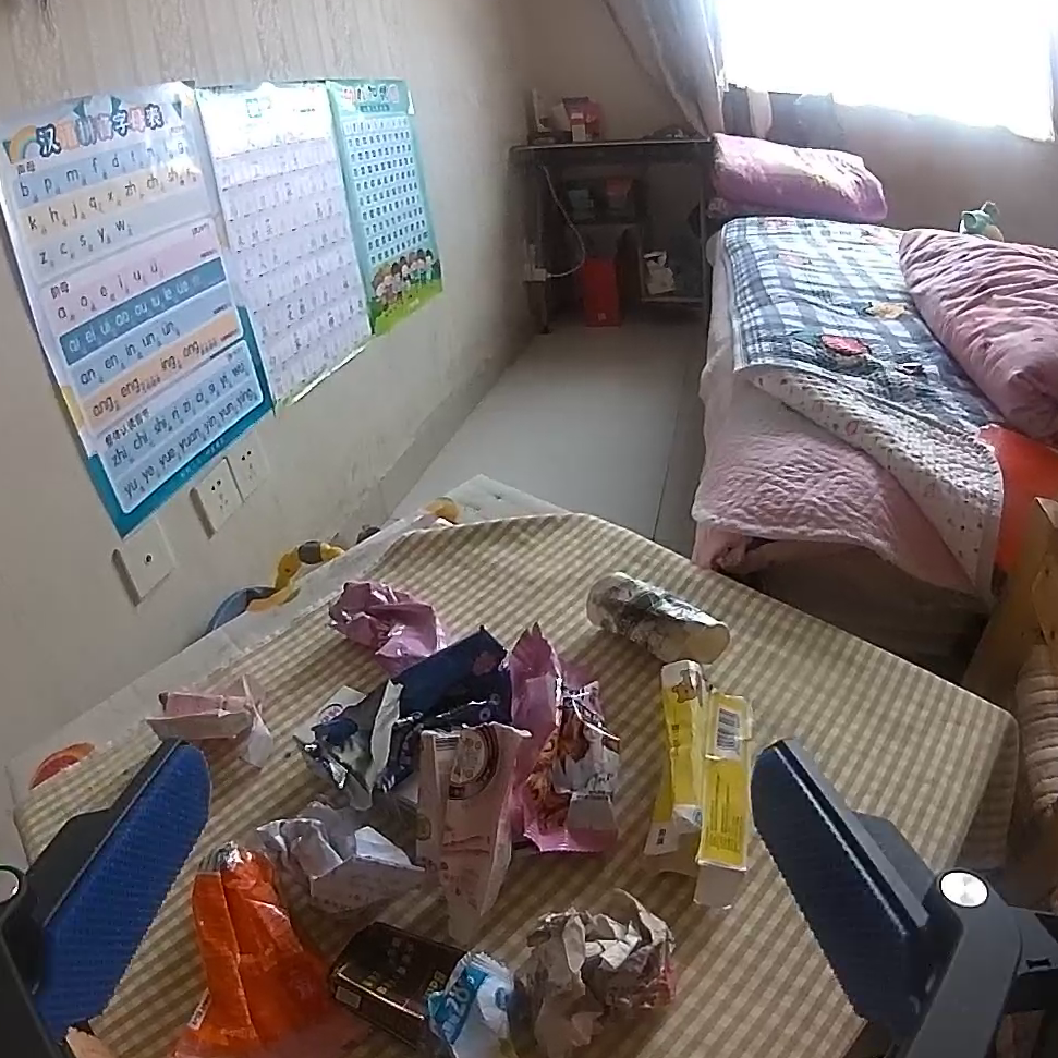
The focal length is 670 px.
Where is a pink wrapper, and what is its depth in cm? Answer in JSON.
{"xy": [389, 618], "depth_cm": 49.3}
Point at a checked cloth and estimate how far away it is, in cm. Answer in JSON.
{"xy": [841, 700], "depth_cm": 39.0}
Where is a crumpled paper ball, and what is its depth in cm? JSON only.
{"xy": [602, 956], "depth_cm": 23.1}
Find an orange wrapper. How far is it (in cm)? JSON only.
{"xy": [247, 961], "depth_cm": 26.5}
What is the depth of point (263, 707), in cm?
46.0
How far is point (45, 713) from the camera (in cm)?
70.3
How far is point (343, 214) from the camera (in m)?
1.21
